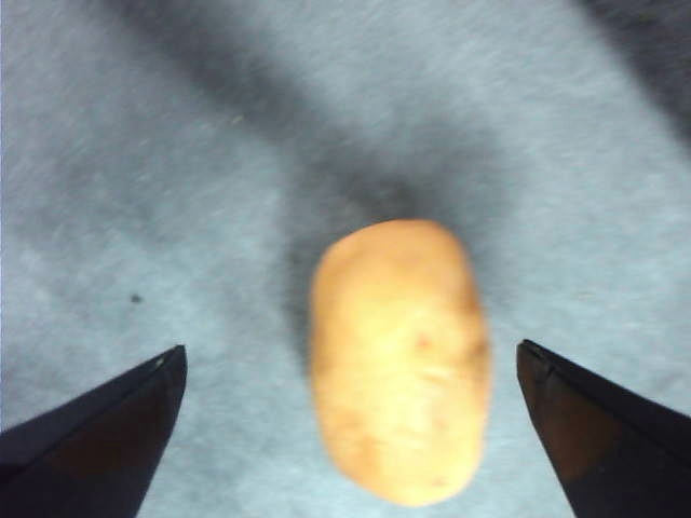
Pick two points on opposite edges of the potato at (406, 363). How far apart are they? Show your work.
True span ≈ 5.5 cm
Edges: (310, 363), (490, 363)
Span in the image = 490 - 310 = 180 px
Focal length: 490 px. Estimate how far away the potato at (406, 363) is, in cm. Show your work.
Depth = focal length × true span / span in the image = 490 × 5.5 / 180 = 15.0 cm
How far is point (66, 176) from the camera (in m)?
0.182
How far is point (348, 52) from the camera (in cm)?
17.8
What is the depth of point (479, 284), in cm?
19.0
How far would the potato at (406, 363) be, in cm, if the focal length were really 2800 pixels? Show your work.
Depth = focal length × true span / span in the image = 2800 × 5.5 / 180 = 85.6 cm
